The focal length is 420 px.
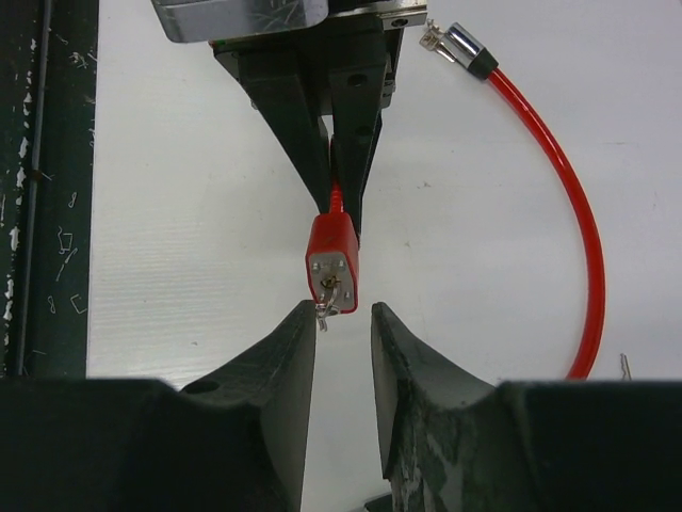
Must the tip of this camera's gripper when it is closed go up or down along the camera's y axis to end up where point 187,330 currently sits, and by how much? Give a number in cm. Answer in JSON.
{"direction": "down", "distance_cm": 2.9}

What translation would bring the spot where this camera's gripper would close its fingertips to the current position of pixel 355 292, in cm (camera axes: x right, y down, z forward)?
(0.5, -0.6, 2.1)

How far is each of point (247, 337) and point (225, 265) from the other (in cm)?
5.6

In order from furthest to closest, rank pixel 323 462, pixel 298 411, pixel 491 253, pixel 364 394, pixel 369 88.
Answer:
1. pixel 491 253
2. pixel 364 394
3. pixel 323 462
4. pixel 369 88
5. pixel 298 411

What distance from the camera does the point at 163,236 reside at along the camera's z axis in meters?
0.30

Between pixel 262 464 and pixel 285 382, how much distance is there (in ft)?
0.07

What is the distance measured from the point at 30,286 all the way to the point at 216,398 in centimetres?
29.6

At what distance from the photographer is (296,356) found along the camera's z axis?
97 mm

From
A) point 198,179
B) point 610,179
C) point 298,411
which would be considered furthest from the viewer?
point 610,179

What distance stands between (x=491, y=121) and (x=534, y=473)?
0.43 m

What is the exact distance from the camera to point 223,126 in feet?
1.12

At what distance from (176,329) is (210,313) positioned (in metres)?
0.03

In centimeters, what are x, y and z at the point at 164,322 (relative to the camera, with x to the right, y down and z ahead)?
(-12.4, 4.2, 28.6)

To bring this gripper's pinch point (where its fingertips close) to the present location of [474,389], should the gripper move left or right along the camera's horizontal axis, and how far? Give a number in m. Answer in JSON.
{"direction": "right", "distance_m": 0.024}

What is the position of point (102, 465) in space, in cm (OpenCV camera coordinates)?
(-1.8, 1.5, 3.1)

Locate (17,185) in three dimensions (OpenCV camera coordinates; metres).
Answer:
(-0.228, -0.053, 0.287)

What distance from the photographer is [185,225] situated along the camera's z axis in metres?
0.31

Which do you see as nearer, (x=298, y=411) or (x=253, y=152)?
(x=298, y=411)

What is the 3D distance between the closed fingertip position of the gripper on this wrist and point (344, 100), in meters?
0.08

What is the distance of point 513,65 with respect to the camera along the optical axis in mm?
440

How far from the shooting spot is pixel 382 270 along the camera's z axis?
0.33m

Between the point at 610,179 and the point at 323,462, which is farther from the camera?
the point at 610,179

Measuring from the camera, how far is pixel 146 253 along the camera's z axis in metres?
0.30

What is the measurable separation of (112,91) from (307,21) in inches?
11.73

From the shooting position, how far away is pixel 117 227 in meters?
0.30

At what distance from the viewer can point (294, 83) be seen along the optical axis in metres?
0.15
